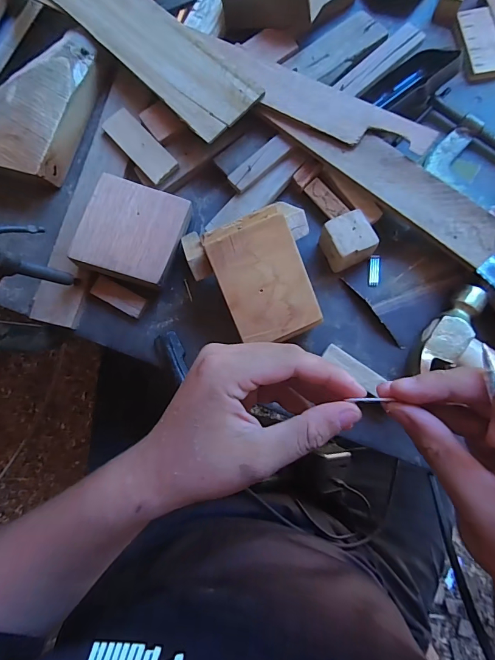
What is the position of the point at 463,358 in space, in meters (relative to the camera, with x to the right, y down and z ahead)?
(0.176, 0.023, 0.319)

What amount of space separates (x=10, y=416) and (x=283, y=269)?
3.408ft

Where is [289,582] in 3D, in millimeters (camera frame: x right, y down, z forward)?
(32, 198, 311)

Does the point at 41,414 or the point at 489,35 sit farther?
the point at 41,414

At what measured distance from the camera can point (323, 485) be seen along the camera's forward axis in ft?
1.566

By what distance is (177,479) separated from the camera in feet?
0.694

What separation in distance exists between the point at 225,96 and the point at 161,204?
12.1cm

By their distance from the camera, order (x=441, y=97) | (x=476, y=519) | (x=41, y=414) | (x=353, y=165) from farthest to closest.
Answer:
(x=41, y=414) > (x=441, y=97) > (x=353, y=165) > (x=476, y=519)

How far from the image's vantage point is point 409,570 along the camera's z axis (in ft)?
1.579

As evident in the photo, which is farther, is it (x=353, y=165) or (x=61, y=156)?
(x=61, y=156)

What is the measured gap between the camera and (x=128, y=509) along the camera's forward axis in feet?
0.737

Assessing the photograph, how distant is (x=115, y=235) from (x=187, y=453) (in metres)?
0.219

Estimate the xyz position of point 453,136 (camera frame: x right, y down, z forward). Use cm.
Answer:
(20.2, -19.2, 36.7)

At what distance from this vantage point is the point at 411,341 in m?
0.346

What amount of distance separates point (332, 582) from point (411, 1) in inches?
22.99

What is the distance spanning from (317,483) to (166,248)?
339 millimetres

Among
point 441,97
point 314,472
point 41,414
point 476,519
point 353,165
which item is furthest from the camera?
point 41,414

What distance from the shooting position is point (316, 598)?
302mm

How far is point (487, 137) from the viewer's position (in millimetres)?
363

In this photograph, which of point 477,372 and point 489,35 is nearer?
point 477,372

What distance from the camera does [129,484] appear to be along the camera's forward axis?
22.7 cm

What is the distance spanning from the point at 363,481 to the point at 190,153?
44.4 cm

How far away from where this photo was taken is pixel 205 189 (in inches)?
15.00
